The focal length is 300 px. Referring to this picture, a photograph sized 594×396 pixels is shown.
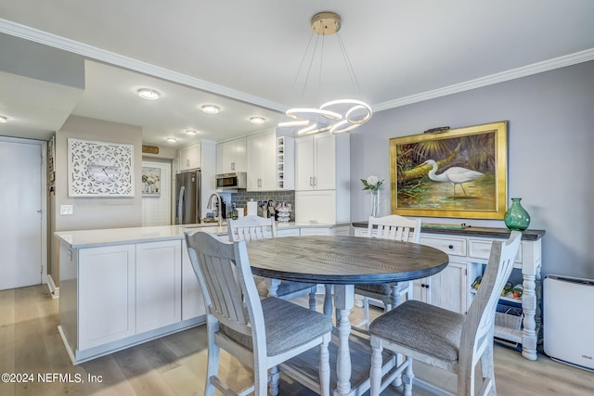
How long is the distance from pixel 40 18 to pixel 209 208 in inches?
106

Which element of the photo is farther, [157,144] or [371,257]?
[157,144]

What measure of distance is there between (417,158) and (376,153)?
535mm

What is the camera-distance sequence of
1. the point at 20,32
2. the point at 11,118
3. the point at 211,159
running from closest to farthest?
the point at 20,32 < the point at 11,118 < the point at 211,159

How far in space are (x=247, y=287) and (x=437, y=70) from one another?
2.57m

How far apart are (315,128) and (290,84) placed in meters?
0.78

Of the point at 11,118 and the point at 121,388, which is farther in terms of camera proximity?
the point at 11,118

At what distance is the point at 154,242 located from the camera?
2531mm

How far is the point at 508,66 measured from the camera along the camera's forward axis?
2596mm

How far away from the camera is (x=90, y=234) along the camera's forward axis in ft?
8.94

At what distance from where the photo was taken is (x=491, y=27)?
2014mm

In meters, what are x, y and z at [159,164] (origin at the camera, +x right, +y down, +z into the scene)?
(-2.81, -0.68, 6.04)

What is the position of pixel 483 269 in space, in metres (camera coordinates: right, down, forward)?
(1.80, 0.69, 2.86)

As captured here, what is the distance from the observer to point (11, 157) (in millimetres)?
3971

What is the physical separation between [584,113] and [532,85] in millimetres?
456

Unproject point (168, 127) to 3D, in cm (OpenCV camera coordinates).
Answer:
(-185, -101, 426)

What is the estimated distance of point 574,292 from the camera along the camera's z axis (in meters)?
2.13

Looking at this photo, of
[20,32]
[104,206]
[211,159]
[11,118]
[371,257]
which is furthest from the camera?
[211,159]

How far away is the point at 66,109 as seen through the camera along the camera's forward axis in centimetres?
269

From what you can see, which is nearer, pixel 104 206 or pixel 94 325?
pixel 94 325

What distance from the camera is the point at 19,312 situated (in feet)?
10.3

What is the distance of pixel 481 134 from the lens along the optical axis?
286 cm

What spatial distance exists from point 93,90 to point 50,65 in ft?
2.53
